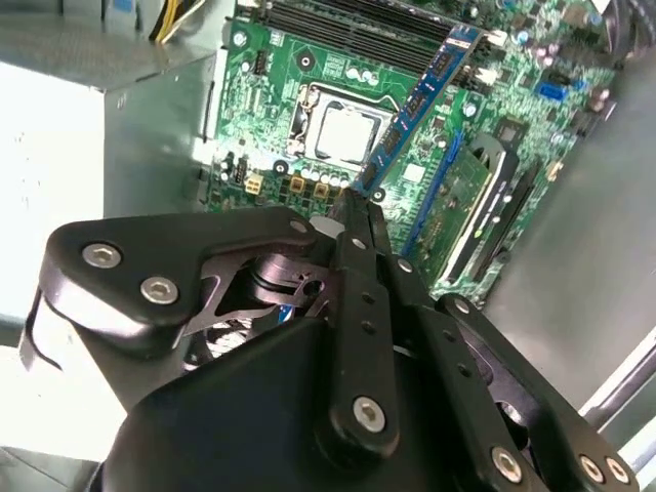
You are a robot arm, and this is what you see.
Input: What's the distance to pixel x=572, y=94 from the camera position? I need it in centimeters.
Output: 26 centimeters or so.
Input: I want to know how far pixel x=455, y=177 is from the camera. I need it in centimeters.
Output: That's 26 centimeters.
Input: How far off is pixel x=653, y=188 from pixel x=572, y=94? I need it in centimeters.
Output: approx 8 centimeters
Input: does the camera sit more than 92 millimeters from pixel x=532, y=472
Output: no
